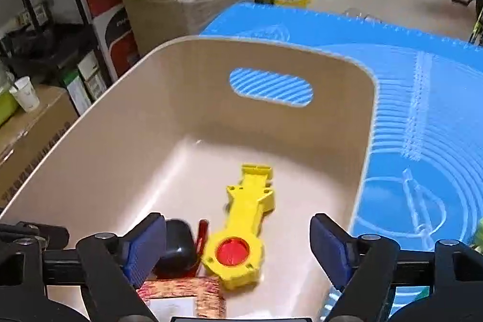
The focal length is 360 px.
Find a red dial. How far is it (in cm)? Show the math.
Pixel: (232, 252)
Endpoints: (216, 251), (249, 251)
Span in pixels = 249 - 216 = 33 px
True span ≈ 2.5 cm
Distance = focal length * true span / span in pixels = 360 * 2.5 / 33 = 27.3 cm
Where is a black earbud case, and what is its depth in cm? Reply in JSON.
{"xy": [176, 250], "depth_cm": 25.6}
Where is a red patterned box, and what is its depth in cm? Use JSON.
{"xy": [183, 298], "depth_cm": 20.4}
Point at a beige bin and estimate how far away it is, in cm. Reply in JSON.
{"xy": [284, 51], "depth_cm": 29.2}
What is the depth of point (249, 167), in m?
0.327
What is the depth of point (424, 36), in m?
0.497
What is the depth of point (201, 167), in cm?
35.8
